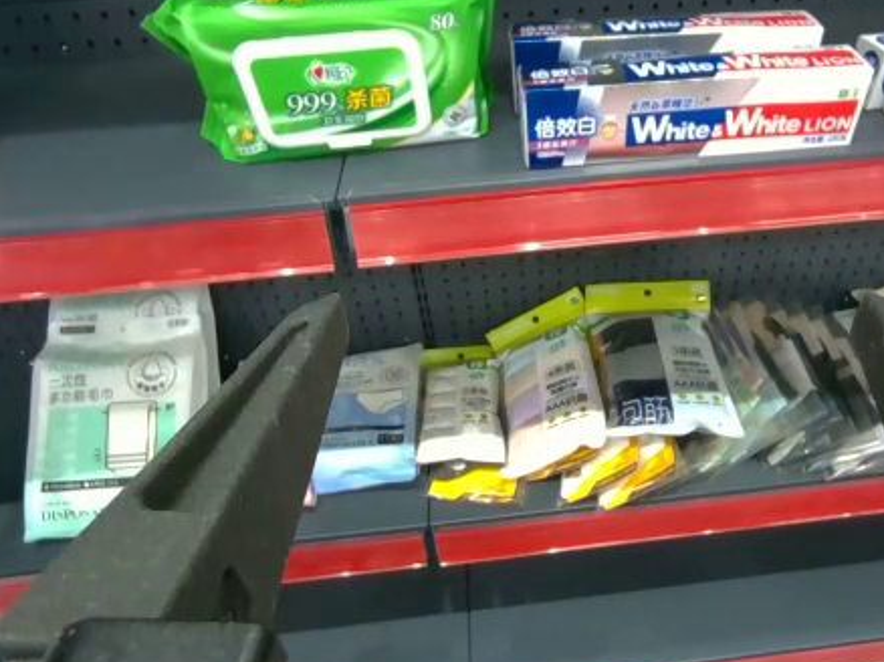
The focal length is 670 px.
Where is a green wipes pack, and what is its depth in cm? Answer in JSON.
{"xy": [338, 61], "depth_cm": 42.0}
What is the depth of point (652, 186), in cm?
43.6
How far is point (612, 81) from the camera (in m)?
0.414
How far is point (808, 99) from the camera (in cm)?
43.0
